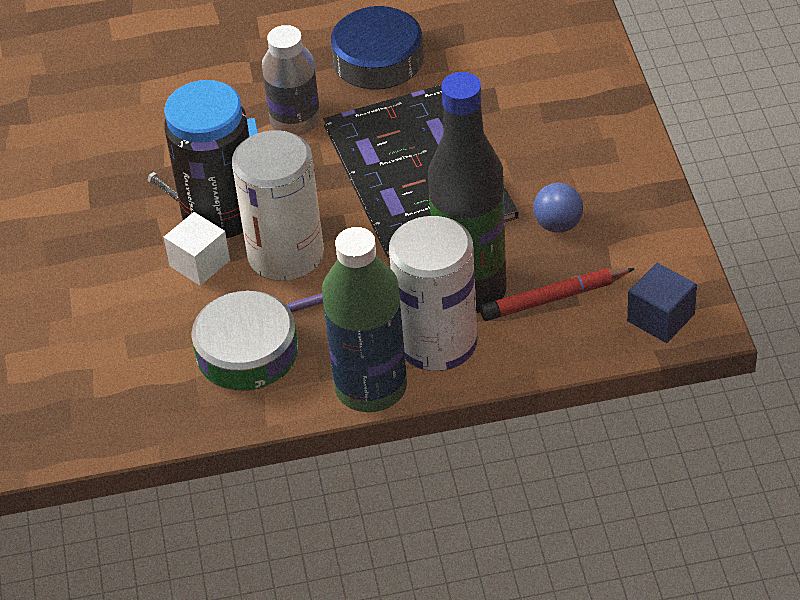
The spot at 525,417 — depth? (Unit: m) No need to be exact. Digits only.
Answer: 2.6
The bottle at pixel 290,82 — depth? (Unit: m) No need to be exact. Digits only.
Answer: 1.8
Camera-to-can at pixel 278,205 range? (Unit: m) No need to be exact. Digits only.
Answer: 1.7
Distance from camera to the spot at 373,387: does it exceed 2.3 m?
Answer: Nope
Give the depth of the ball at pixel 558,207 relative to the camera. (Unit: m) No need to be exact. Digits only.
Answer: 1.8
